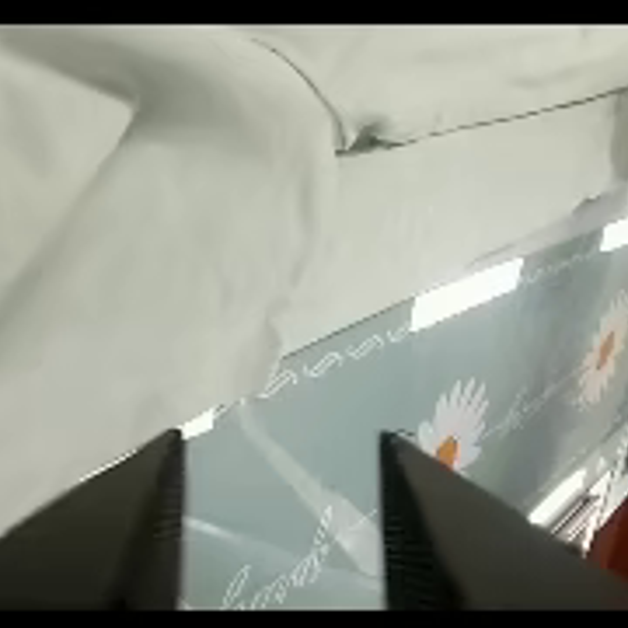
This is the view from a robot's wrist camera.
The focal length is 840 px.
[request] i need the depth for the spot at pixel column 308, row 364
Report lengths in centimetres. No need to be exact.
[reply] 37
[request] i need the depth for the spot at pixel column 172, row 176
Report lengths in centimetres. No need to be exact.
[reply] 27
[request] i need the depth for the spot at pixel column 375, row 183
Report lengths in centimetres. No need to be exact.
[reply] 36
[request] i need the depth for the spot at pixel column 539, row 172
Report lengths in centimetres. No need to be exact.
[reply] 49
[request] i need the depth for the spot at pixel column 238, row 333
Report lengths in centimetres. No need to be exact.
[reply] 32
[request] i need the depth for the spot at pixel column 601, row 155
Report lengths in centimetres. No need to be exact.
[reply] 57
